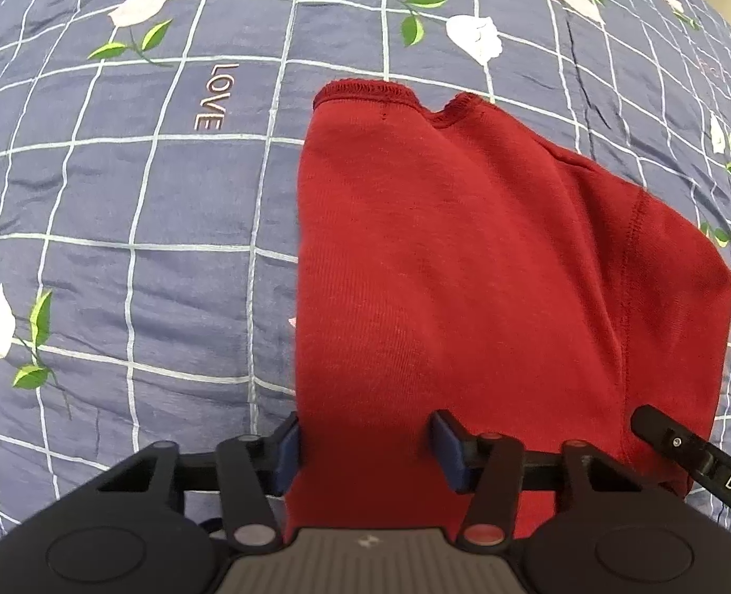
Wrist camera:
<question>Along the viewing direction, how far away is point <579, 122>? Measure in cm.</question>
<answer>24.2 cm</answer>
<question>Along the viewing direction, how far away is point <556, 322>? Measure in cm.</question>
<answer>17.1 cm</answer>
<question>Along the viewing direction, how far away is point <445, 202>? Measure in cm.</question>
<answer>16.3 cm</answer>
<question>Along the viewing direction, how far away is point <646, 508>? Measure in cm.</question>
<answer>5.4 cm</answer>
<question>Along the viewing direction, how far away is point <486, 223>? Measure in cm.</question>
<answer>16.7 cm</answer>
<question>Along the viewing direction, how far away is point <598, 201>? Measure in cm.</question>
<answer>17.3 cm</answer>
